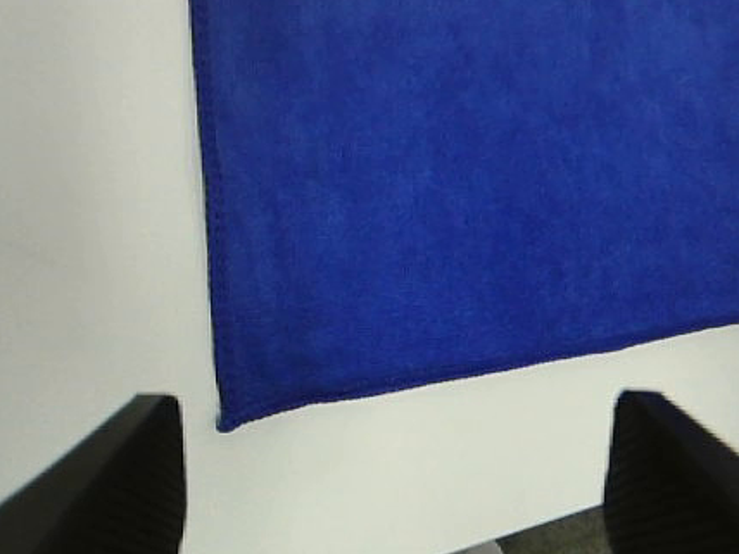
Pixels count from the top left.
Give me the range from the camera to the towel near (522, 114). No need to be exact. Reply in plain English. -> Around 32 centimetres.
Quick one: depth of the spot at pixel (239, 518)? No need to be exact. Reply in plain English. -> It's 26 centimetres away.
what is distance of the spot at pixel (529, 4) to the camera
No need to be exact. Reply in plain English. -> That's 32 centimetres.
